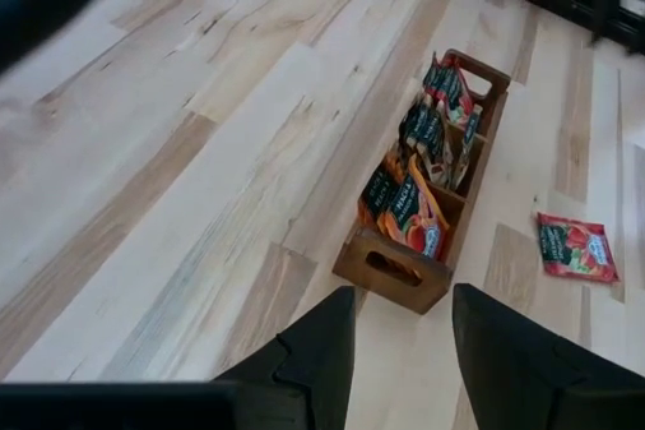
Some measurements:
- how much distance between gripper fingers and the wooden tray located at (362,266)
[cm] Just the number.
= 18.5
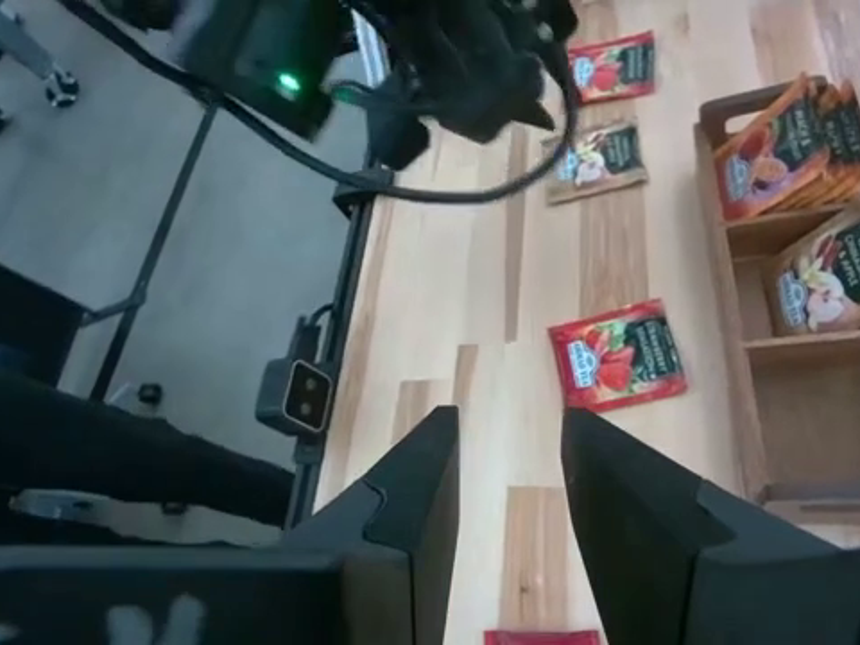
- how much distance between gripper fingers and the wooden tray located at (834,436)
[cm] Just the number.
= 27.2
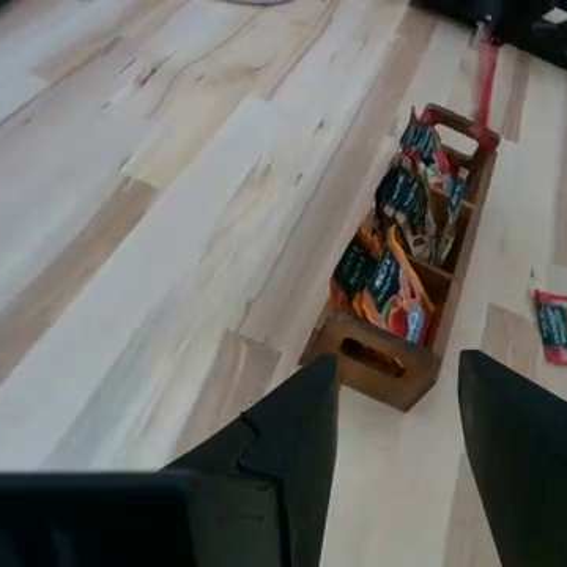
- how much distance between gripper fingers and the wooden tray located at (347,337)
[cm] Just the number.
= 18.2
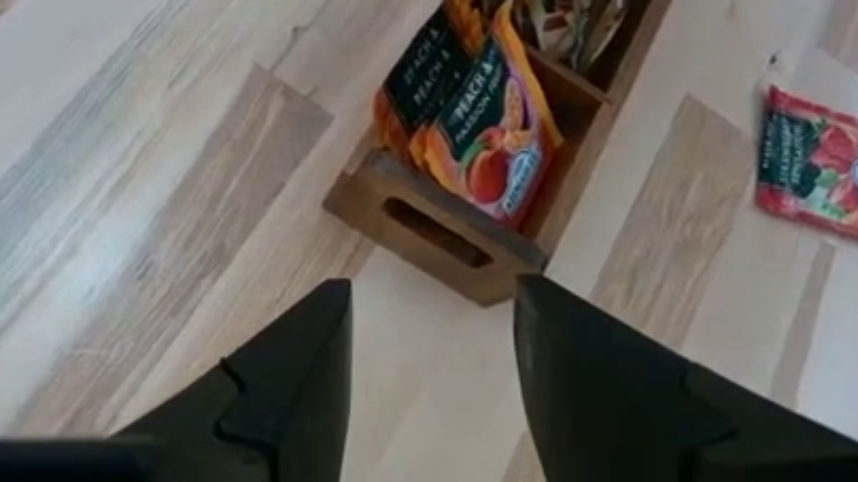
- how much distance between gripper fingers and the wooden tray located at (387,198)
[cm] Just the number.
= 12.9
